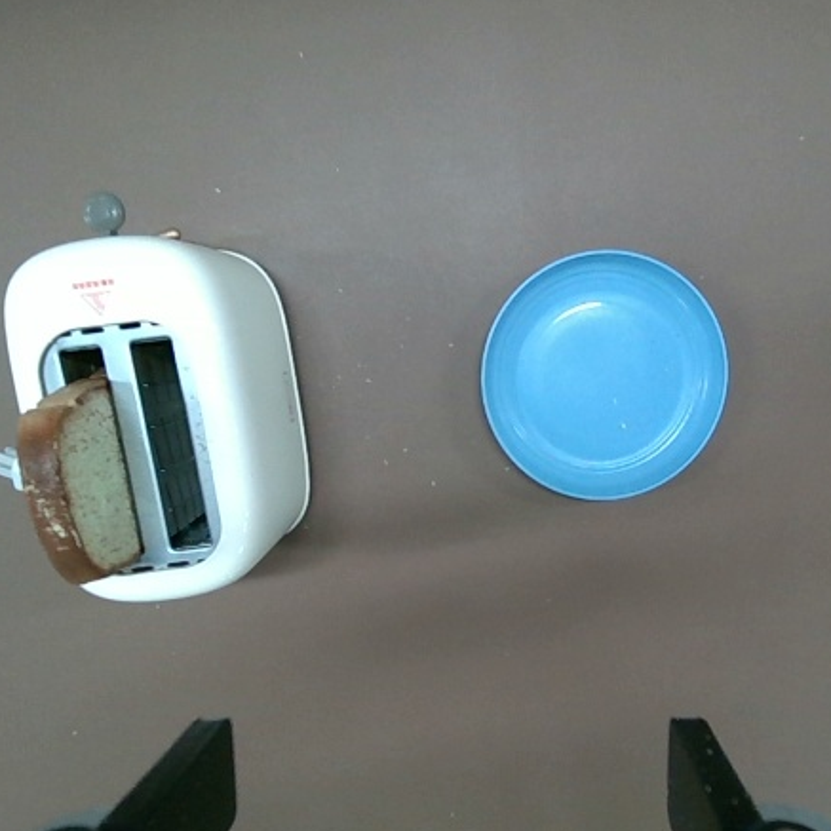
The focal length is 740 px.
**To extend this photo's scene beyond the toaster, continuing away from the gripper, should I add canvas on the left or right edge?**
left

**If a curtain were drawn across the photo starting from the right edge, would the toaster be hidden before the centre is?**
no

